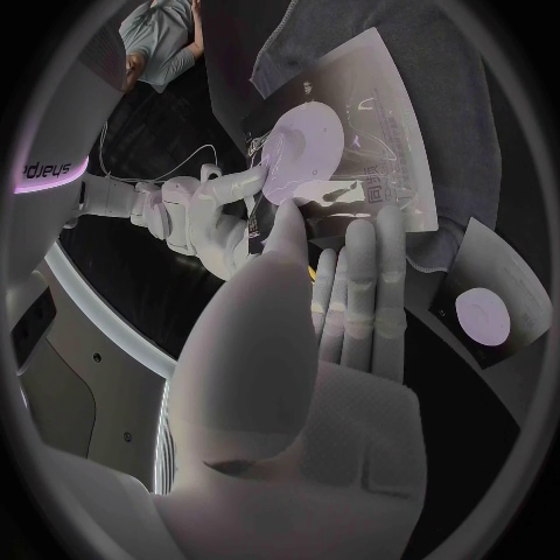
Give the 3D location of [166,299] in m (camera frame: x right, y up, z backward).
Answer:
(-0.987, -0.120, -1.130)

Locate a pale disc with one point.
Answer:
[483, 316]

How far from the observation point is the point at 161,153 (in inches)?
31.96

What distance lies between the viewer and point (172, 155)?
85.5cm

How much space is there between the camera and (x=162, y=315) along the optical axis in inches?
46.12

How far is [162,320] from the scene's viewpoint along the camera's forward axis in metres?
1.187

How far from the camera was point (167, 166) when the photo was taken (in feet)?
2.865

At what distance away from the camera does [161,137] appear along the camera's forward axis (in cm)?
75.7

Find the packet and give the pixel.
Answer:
[378, 140]

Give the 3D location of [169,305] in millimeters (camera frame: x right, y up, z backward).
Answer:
(-972, -162, -1159)

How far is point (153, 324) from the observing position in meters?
1.174

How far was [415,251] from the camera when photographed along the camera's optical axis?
0.161 metres
